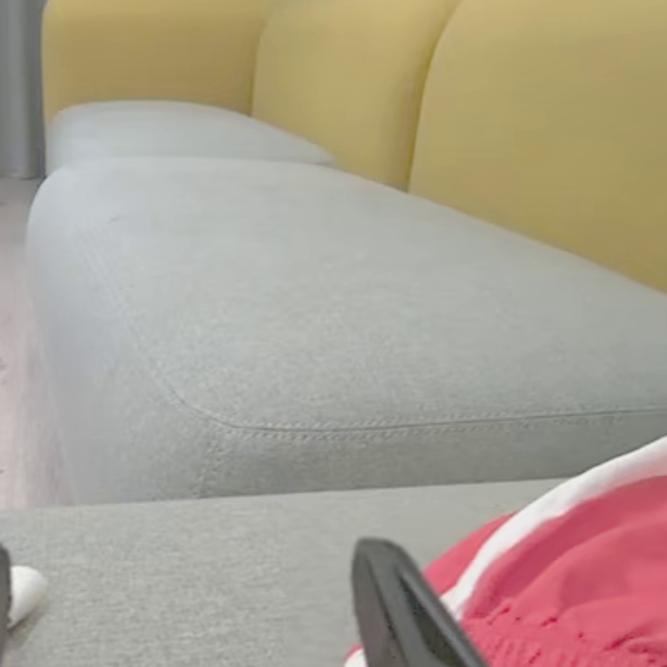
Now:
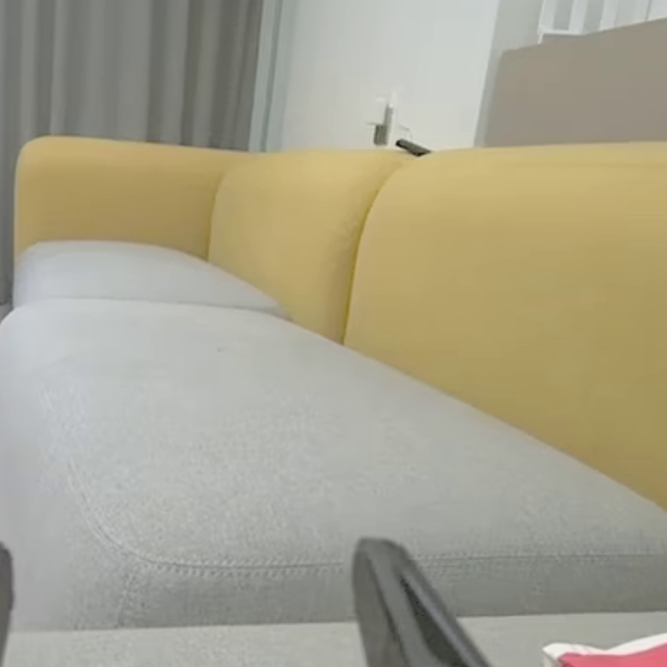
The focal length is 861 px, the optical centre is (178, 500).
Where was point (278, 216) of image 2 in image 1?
[331, 60]
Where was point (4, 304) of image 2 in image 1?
[36, 177]
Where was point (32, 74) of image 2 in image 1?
out of view
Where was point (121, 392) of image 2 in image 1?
[182, 247]
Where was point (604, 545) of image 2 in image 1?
out of view
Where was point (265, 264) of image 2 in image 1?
[317, 115]
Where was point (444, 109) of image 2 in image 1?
out of view
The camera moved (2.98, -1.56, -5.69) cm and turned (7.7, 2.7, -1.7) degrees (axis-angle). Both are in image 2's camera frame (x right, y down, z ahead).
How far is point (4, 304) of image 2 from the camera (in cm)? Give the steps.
In image 1: (36, 177)
Lens distortion: small
With the camera's turn undone = (36, 177) rotated by (-7.7, -2.7, 1.7) degrees = (8, 297)
Parallax in y = 297 − 304 = -7 px, too small to triangulate
Estimated depth ≈ 351.0 cm
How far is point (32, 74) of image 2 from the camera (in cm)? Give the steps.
In image 1: out of view, so can't triangulate
Estimated depth ≈ 329.6 cm
